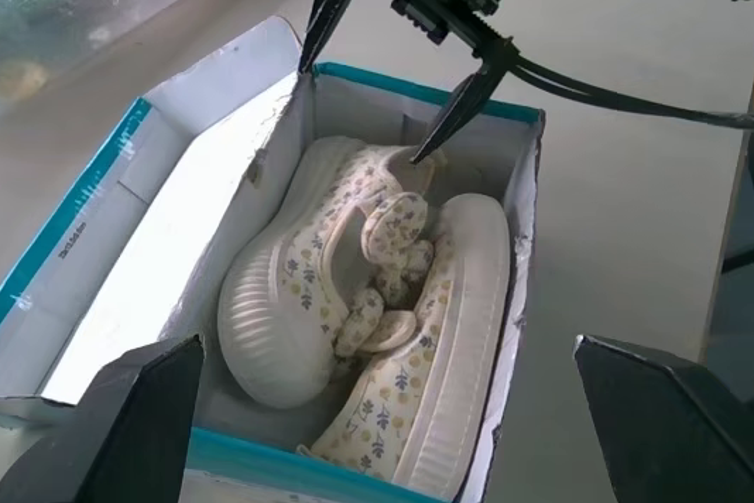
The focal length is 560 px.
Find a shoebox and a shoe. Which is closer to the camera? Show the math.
Shoebox: pixel (196, 141), depth ~ 34.7 cm
Shoe: pixel (300, 307), depth ~ 25.3 cm
Comparison: 25.3 < 34.7
Answer: shoe
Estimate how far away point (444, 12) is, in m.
0.25
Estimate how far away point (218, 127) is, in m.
0.34
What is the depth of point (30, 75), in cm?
42.1
